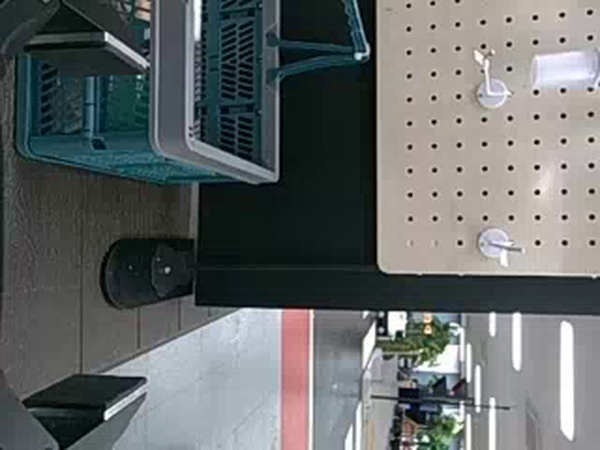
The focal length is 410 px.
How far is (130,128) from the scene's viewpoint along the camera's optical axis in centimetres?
33.0

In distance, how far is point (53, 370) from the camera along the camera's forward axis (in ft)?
1.229

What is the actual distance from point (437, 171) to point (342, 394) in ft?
10.670

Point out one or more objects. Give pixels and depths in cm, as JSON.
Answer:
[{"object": "counter", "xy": [53, 282], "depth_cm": 37.5}]

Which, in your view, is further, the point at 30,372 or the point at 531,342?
the point at 531,342

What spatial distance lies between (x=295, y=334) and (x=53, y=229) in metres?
2.410

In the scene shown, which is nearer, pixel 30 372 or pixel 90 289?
pixel 30 372

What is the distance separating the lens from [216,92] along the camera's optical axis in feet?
1.630

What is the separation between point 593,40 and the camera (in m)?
0.420

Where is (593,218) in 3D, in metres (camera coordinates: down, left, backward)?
(-0.007, -0.329, -0.422)

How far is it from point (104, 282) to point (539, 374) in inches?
152.69

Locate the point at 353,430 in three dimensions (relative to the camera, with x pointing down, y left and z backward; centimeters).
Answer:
(190.5, -50.2, -373.4)

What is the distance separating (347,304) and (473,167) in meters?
0.226

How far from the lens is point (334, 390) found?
10.298ft

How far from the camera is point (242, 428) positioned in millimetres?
2186

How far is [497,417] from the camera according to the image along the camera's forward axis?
383.0 centimetres

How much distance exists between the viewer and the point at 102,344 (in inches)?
16.79

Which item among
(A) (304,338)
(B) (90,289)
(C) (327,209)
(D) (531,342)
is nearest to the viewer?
(B) (90,289)
